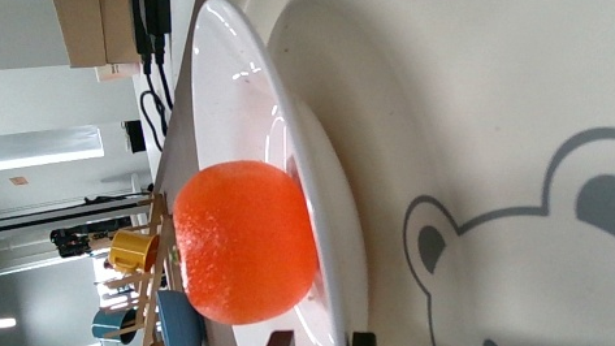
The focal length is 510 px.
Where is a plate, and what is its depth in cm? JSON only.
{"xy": [247, 116], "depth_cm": 26.4}
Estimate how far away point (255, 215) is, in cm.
21.0
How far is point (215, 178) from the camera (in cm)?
21.5
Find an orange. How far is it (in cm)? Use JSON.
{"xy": [242, 223], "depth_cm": 20.8}
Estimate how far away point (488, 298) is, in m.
0.14
